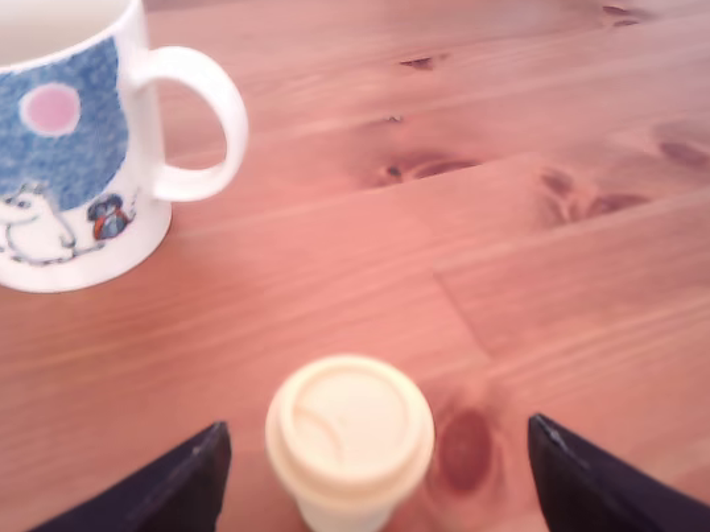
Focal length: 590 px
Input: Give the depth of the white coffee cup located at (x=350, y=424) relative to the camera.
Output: approximately 13.0cm
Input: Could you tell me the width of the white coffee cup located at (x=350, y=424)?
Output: approximately 3.6cm
